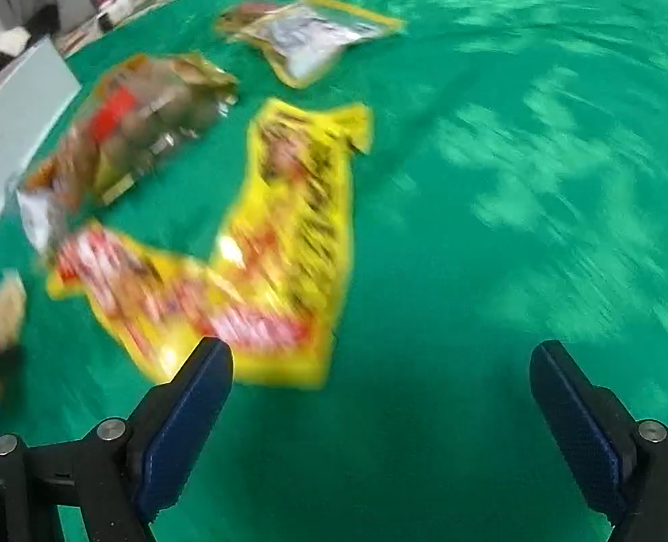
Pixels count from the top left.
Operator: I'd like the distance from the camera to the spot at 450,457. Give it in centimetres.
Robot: Somewhere near 13.4 cm.
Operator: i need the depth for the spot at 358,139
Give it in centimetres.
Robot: Around 22.4 cm.
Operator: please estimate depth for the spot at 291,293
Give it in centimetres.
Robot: 17.9 cm, roughly.
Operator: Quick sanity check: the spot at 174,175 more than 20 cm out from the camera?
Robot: Yes
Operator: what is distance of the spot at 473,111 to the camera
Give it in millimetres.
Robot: The spot at 473,111 sits about 212 mm away.
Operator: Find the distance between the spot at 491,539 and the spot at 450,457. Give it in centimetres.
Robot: They're about 3.5 cm apart.
